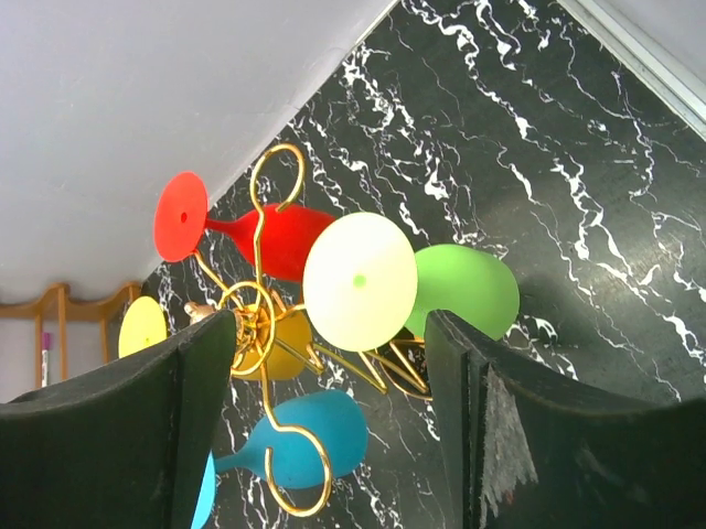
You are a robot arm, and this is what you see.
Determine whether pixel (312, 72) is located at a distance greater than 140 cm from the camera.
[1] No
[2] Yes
1
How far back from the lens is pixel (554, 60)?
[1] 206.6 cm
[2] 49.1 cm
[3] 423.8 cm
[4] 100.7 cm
2
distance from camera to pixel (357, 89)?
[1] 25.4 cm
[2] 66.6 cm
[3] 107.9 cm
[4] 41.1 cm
2
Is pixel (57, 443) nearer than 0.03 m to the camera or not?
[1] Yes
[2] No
2
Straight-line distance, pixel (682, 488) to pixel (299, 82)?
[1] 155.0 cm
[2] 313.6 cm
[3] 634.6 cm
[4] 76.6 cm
4
